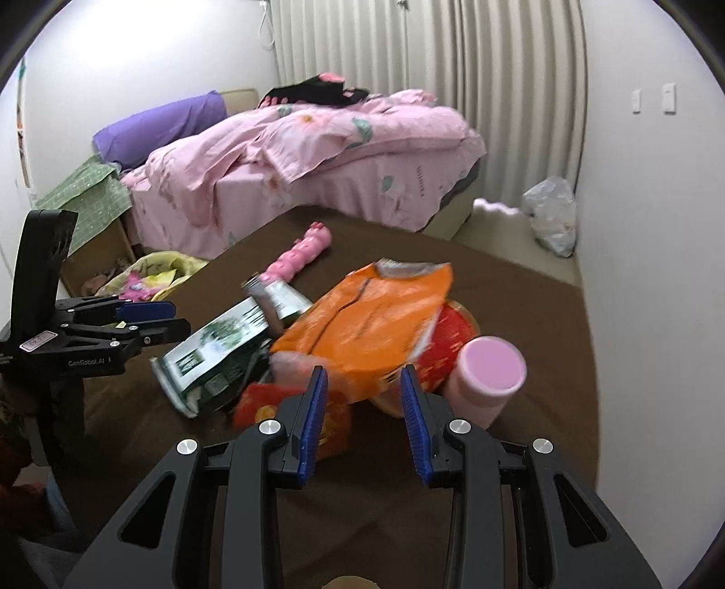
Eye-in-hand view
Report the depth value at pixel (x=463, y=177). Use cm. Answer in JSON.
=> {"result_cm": 112.1}
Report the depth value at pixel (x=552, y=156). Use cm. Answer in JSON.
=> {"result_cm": 144.2}
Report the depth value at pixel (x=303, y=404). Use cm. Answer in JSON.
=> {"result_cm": 8.8}
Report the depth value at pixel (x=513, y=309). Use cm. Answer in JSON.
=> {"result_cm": 30.8}
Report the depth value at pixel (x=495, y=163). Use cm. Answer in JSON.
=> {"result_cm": 171.3}
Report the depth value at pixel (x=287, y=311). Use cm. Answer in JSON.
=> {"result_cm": 25.1}
